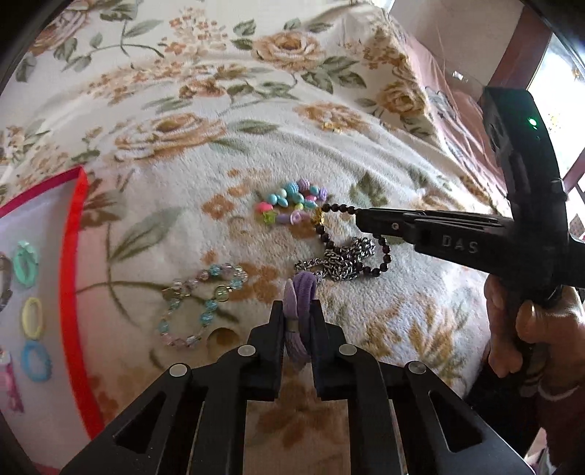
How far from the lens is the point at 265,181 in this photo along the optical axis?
21.2 centimetres

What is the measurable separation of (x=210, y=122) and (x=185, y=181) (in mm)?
118

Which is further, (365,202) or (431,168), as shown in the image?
(431,168)

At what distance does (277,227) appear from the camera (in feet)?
0.620

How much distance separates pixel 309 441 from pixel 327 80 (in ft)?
2.085

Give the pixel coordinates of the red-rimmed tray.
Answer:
(71, 292)

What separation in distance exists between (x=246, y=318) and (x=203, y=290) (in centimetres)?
3.6

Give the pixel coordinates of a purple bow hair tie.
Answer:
(304,289)

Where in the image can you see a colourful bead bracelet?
(293,203)

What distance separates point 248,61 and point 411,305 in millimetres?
552

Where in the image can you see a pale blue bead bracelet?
[199,303]

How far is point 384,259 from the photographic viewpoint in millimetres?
191

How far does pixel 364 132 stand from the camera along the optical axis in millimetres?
335

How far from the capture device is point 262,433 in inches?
3.80

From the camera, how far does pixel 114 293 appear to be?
0.125 m

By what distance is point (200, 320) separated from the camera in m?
0.133

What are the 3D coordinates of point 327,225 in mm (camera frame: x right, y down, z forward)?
(27, -22, 200)

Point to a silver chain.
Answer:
(344, 261)

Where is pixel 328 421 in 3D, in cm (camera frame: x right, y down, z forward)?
(1.9, 10.3, 10.6)

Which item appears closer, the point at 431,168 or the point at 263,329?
the point at 263,329

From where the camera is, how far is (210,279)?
15.2 centimetres

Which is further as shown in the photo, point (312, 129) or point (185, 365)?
point (312, 129)
